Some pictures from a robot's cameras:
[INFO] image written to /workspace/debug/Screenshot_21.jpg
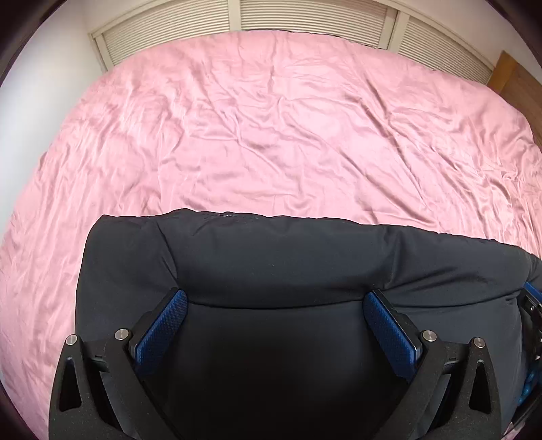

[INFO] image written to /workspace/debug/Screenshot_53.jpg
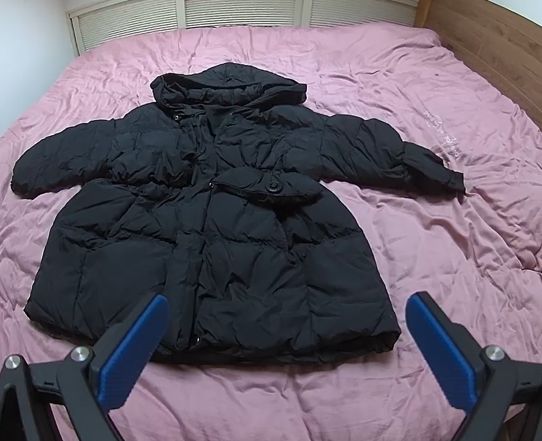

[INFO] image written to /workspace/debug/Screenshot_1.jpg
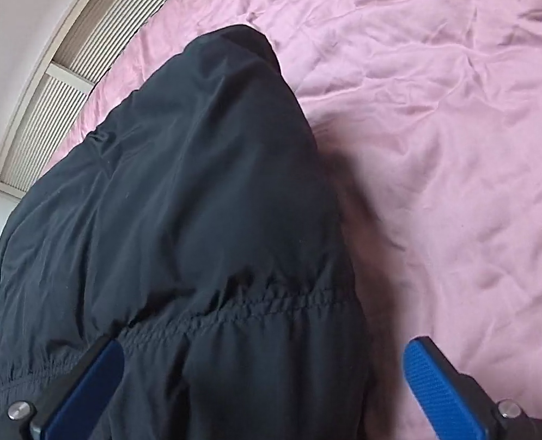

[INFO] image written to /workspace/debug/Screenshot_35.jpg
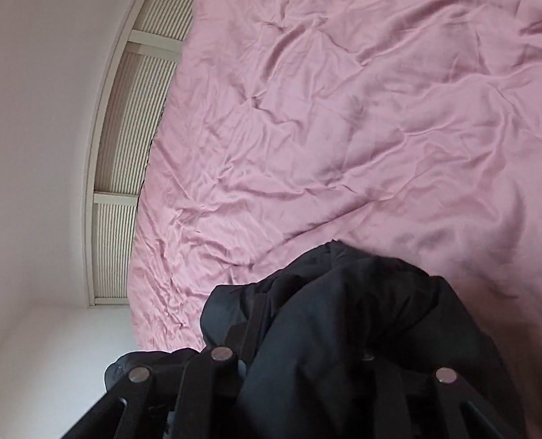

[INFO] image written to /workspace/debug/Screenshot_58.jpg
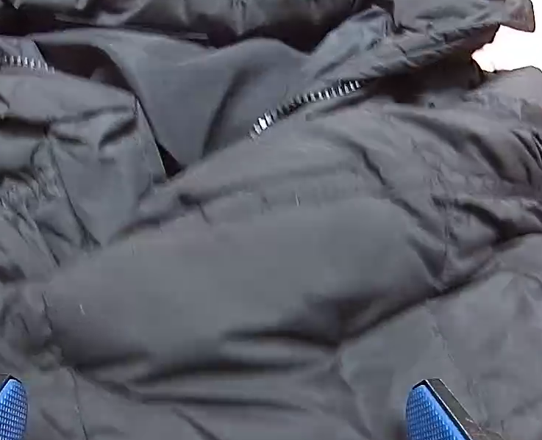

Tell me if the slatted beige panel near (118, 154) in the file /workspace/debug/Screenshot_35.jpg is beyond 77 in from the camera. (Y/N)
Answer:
N
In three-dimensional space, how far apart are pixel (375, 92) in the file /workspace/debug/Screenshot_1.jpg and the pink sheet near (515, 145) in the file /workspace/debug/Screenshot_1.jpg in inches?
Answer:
5.0 in
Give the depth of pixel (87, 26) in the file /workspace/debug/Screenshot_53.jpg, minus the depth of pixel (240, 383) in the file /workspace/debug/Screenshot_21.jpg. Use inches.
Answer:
45.2 in
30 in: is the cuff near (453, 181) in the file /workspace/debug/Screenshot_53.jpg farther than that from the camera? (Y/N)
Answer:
N
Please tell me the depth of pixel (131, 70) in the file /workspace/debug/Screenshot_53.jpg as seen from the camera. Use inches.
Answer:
38.3 in
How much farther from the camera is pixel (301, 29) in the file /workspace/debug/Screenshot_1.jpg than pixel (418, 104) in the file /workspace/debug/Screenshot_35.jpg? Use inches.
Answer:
5.5 in
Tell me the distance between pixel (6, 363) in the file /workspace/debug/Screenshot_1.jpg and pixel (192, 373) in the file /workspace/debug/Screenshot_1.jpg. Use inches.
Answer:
8.0 in
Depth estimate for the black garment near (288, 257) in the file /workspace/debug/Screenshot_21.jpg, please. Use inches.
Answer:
4.7 in
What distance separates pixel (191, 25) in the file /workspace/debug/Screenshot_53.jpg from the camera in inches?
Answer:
54.9 in
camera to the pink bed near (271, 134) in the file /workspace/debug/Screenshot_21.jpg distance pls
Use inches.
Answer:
11.1 in
